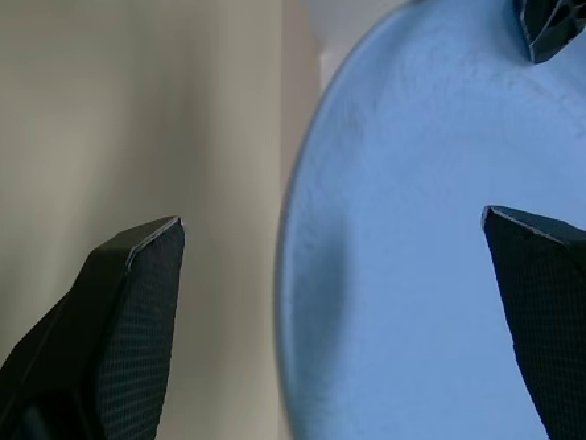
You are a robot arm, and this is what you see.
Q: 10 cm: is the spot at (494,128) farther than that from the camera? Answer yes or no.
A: Yes
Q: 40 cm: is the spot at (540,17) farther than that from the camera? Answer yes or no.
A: No
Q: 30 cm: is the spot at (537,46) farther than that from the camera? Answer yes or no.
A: No
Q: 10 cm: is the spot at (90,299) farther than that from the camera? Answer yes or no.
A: No
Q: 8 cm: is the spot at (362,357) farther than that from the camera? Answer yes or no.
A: Yes
